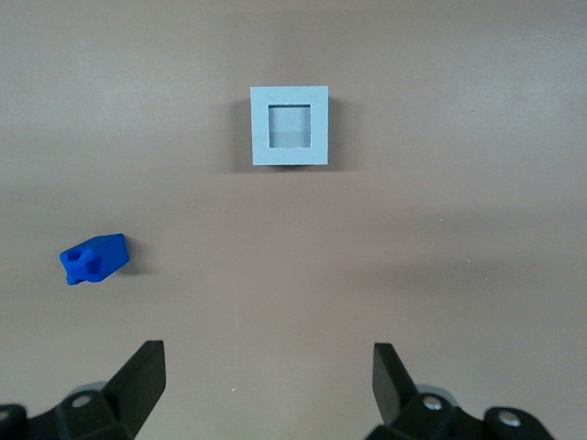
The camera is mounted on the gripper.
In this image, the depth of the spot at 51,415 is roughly 9.2 cm.
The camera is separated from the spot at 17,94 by 48.6 cm.
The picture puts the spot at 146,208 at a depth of 52.0 cm.
